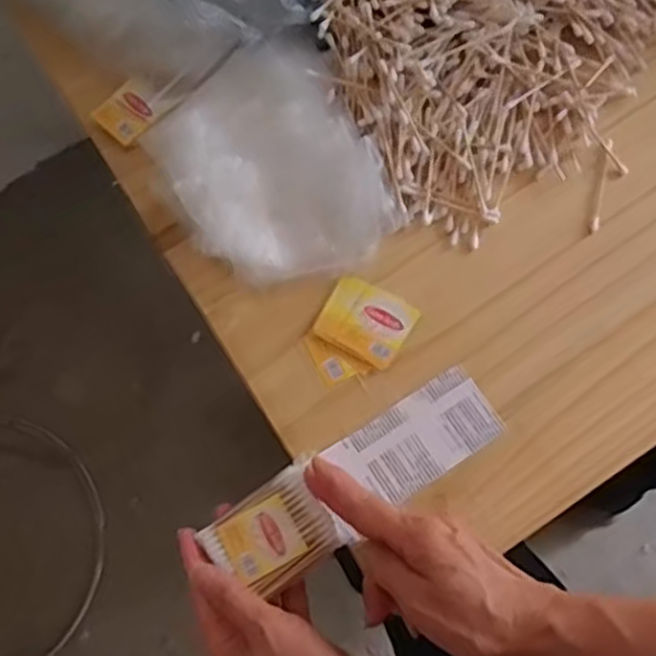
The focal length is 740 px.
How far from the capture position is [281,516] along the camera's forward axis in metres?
0.442

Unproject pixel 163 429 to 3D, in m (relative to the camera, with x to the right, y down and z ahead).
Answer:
(-0.218, 0.135, 0.984)

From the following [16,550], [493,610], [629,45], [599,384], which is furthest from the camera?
[16,550]

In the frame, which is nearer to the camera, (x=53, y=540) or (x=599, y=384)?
(x=599, y=384)

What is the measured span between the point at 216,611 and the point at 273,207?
251 mm

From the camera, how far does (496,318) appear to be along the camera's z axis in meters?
0.491

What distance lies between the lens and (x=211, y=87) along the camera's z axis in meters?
0.500

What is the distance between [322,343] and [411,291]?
69 millimetres

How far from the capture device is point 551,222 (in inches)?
19.90

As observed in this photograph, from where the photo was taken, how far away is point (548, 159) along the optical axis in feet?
1.675

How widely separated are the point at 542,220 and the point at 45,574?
732mm

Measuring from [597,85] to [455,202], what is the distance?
0.133 metres

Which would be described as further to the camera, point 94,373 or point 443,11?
point 94,373

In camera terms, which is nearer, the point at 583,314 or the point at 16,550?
the point at 583,314

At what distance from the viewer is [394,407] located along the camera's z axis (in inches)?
18.71

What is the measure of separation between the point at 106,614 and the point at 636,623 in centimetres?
74.9

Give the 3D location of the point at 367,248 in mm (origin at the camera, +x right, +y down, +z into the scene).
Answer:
(27, -53, 500)

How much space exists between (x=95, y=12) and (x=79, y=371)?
0.570m

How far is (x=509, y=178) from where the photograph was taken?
1.682ft

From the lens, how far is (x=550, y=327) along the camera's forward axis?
491 mm

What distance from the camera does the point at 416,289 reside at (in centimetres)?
49.5

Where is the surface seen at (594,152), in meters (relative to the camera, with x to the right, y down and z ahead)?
(0.184, -0.121, 0.513)

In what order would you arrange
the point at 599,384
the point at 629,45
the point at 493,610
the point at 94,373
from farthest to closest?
the point at 94,373, the point at 629,45, the point at 599,384, the point at 493,610
